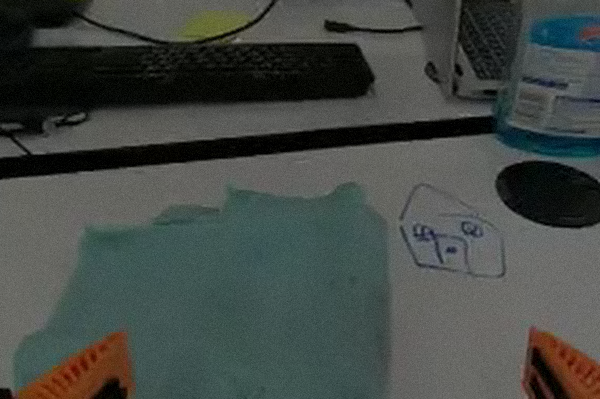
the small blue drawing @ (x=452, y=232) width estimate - 8 cm
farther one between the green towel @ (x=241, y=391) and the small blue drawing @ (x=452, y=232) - the small blue drawing
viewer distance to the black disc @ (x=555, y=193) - 41 cm
